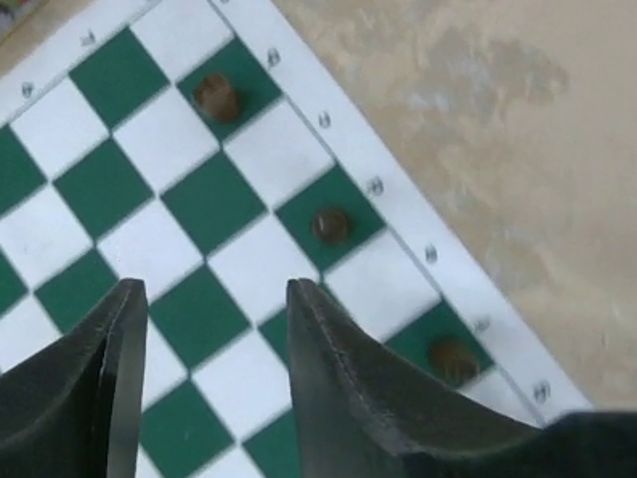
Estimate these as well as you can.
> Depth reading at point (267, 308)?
0.31 meters
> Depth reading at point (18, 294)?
0.31 meters
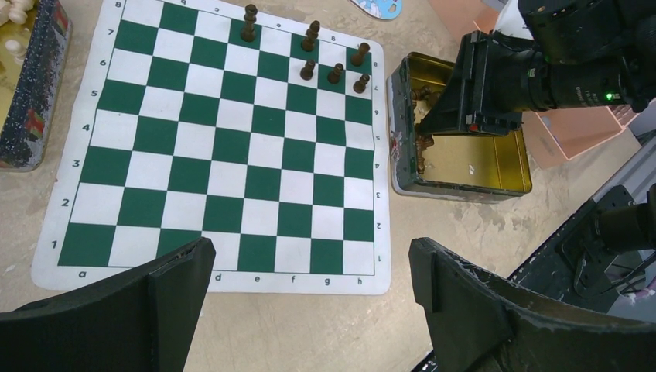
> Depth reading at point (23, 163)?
0.28 meters
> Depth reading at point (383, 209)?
0.40 meters
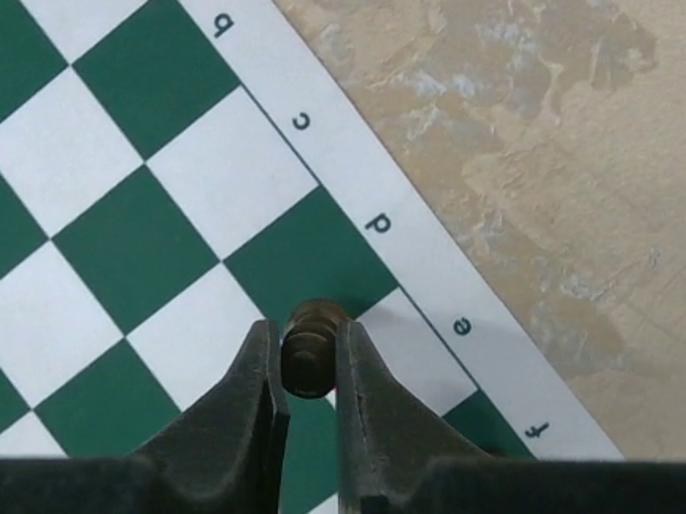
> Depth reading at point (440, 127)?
0.20 meters
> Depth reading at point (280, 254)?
0.20 meters
